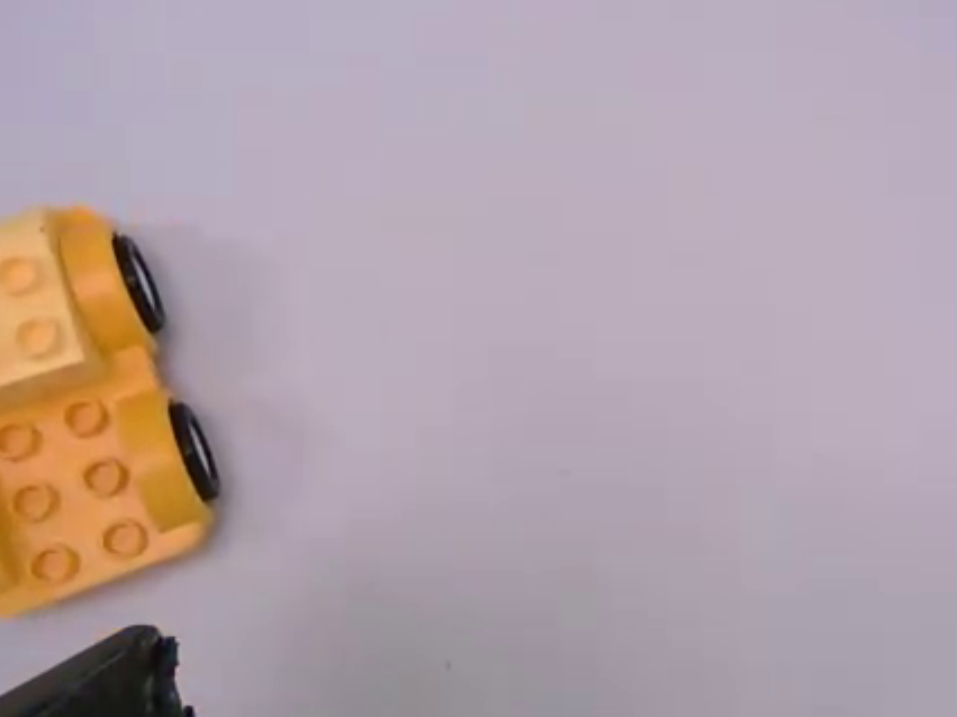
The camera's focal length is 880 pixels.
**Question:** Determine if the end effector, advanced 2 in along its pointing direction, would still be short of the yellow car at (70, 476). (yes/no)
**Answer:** Yes.

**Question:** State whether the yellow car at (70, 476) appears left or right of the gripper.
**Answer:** left

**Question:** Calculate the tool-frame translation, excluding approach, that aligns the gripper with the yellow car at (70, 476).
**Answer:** Left 5.0 in, then down 1.8 in.

